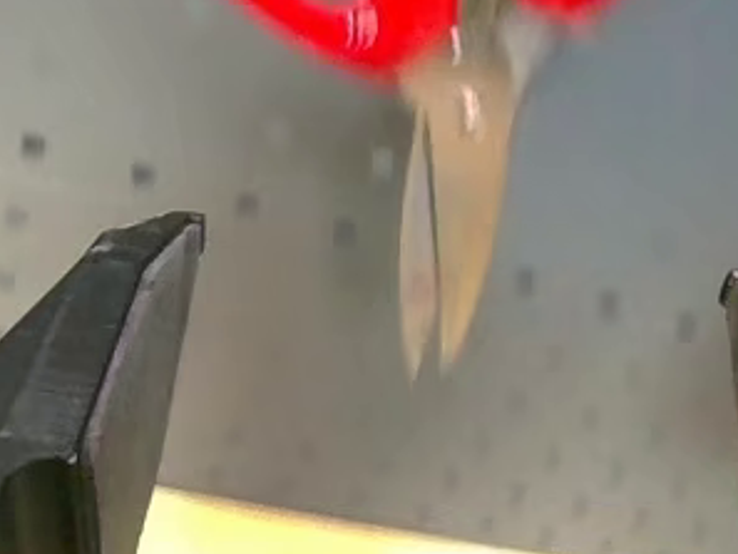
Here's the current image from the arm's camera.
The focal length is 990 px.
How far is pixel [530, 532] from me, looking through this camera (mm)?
about 350 millimeters

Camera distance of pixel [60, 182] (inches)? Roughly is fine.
about 9 inches

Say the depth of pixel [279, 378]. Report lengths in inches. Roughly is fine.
about 11 inches

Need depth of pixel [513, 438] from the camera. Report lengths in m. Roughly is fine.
about 0.31 meters

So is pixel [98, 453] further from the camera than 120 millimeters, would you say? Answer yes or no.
no

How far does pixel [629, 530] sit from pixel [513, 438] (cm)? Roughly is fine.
about 7 centimeters

